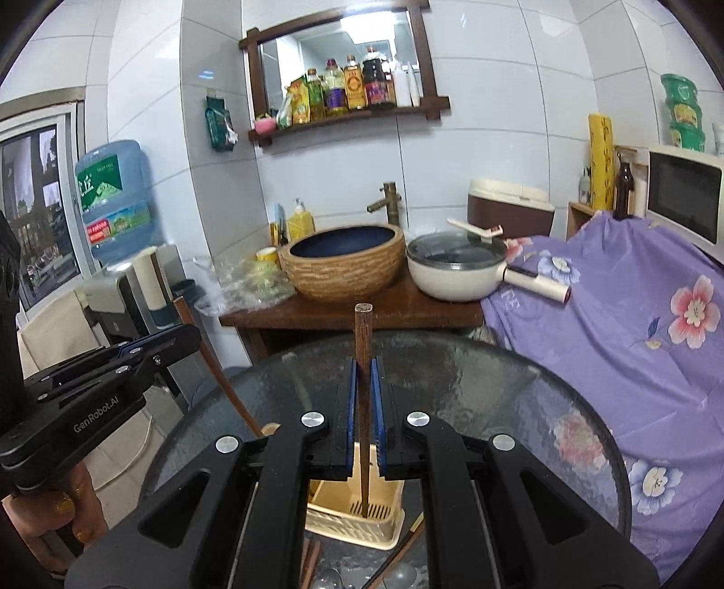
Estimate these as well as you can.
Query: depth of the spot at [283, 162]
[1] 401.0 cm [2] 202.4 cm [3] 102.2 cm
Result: 3
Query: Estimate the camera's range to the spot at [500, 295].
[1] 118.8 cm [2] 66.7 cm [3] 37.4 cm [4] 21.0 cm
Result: 2
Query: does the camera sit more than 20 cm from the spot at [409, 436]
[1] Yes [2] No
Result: 2
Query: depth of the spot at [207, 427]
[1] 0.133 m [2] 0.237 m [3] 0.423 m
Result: 3
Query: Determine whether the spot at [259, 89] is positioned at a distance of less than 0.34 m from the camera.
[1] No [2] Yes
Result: 1
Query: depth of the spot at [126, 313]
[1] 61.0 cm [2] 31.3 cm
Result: 1
